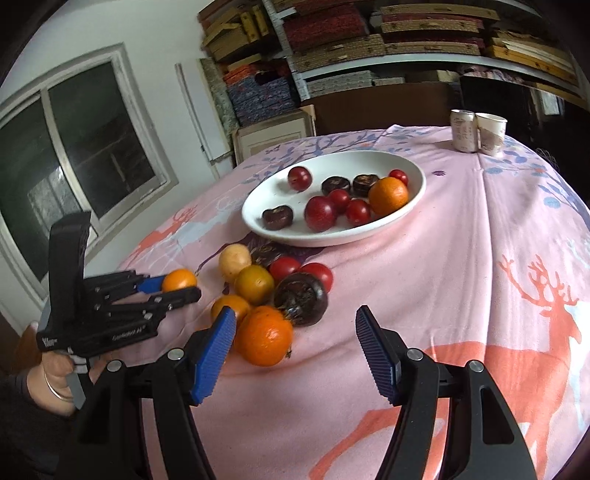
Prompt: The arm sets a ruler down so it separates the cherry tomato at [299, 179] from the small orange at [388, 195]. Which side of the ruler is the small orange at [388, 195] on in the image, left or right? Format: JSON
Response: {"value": "right"}

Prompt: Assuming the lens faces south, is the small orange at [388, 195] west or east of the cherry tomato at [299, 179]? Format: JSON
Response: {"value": "west"}

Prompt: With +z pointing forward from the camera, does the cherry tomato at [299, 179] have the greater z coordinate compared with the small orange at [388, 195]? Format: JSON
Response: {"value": "yes"}

